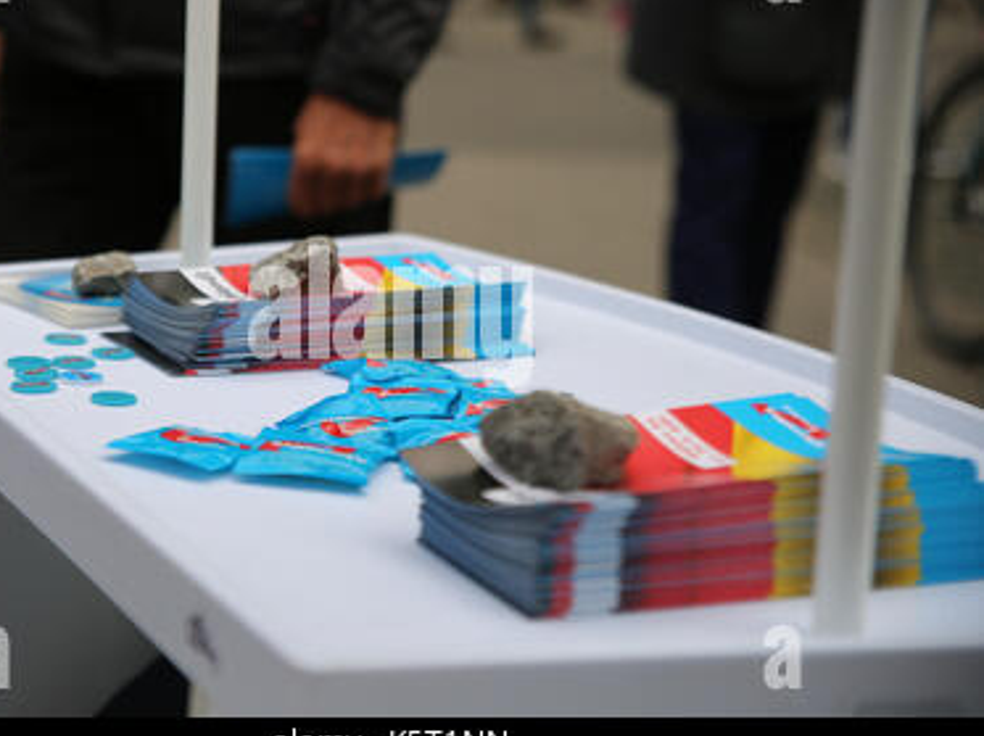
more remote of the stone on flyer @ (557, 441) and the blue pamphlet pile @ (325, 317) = The blue pamphlet pile.
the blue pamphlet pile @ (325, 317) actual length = 22.7 cm.
